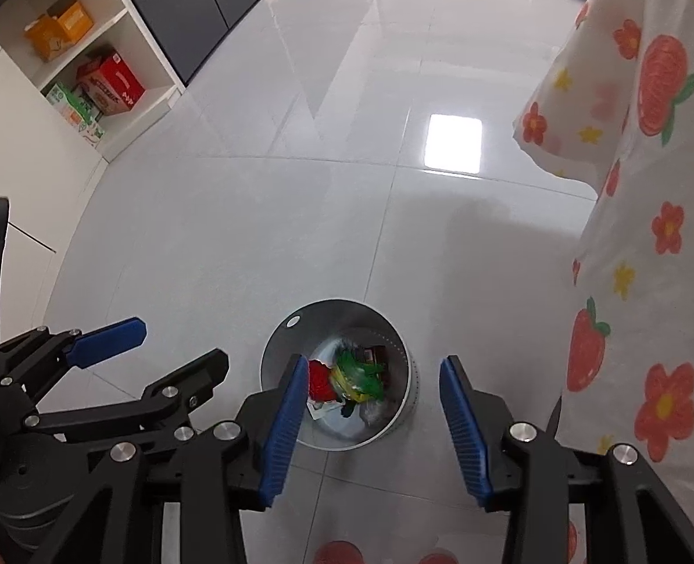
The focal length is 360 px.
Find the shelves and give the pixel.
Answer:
[83,59]

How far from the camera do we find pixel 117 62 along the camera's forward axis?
3.433ft

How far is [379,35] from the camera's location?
116.9 cm

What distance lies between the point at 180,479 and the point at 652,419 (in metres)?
0.217

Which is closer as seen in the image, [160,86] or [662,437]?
[662,437]

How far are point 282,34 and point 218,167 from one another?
0.776m

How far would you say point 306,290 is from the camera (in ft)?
2.768

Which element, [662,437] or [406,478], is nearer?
[662,437]

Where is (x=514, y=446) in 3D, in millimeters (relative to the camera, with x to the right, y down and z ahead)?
(39, 39, 71)

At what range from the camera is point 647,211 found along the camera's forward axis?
175 mm

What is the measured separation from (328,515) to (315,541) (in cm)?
7.7

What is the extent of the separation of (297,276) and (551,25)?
4.915ft

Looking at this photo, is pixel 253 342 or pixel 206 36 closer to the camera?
pixel 253 342

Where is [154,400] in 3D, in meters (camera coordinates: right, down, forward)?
(-0.072, 0.044, 0.114)

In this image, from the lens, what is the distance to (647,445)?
0.128m

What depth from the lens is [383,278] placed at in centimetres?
82.0

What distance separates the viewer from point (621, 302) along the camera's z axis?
0.665 feet

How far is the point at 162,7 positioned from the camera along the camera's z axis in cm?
95.8
